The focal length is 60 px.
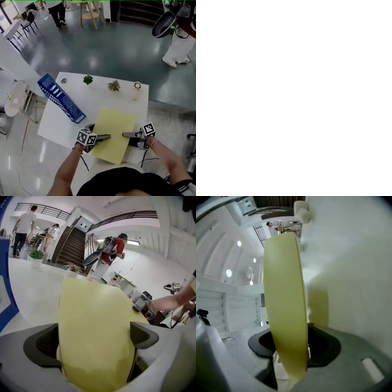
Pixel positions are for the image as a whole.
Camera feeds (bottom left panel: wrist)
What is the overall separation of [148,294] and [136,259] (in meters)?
1.704

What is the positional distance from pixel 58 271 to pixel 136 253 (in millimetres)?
3196

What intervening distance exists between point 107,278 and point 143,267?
1.781 metres

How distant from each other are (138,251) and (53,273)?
3.272m

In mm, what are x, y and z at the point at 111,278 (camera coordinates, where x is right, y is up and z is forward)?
(519, 576, 2080)

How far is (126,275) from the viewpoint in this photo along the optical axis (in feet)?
7.828

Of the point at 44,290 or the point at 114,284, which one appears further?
the point at 114,284

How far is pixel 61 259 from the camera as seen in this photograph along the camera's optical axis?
178.3 centimetres

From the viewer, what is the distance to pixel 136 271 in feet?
6.793

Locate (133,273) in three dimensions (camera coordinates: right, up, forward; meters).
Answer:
(1.502, 0.844, 2.147)

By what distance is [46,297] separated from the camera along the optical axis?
0.131 m

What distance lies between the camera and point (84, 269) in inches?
95.77

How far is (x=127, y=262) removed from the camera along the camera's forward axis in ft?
7.857

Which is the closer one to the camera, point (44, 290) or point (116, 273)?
point (44, 290)

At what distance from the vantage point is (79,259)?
8.036 feet

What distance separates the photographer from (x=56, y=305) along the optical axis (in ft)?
0.444

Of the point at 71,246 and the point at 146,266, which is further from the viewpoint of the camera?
the point at 71,246
